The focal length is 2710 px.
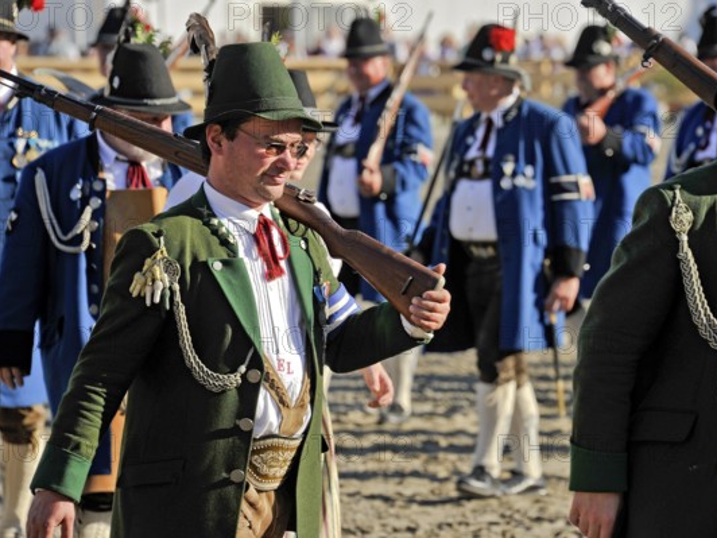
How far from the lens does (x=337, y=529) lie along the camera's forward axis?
24.4 feet

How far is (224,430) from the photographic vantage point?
6120 millimetres

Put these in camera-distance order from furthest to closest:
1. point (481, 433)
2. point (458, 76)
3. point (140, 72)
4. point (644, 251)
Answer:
point (458, 76) → point (481, 433) → point (140, 72) → point (644, 251)

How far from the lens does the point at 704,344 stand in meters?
5.94

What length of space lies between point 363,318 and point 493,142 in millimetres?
6442

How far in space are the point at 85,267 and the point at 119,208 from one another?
274 millimetres

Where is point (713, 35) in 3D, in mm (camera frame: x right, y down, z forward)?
(1837, -1206, 14011)

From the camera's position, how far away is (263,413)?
625cm

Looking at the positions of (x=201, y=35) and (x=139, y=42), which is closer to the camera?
(x=201, y=35)

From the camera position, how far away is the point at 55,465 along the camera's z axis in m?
5.98

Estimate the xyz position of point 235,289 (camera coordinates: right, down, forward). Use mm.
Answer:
(-282, 46, 6202)

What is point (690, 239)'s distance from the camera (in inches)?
234

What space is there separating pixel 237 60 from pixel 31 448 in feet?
14.7

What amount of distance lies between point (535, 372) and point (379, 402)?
437 inches

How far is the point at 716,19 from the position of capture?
46.4 ft

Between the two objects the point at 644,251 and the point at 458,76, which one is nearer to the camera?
the point at 644,251

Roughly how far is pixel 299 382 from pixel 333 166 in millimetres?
9613

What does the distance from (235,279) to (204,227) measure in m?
0.18

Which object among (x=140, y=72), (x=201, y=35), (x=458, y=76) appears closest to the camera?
(x=201, y=35)

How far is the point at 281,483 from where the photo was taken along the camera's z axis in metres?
6.40

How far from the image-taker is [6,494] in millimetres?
10500

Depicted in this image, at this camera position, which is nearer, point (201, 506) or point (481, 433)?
point (201, 506)

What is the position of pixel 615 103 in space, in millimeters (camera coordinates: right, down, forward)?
(1528, -987, 16118)
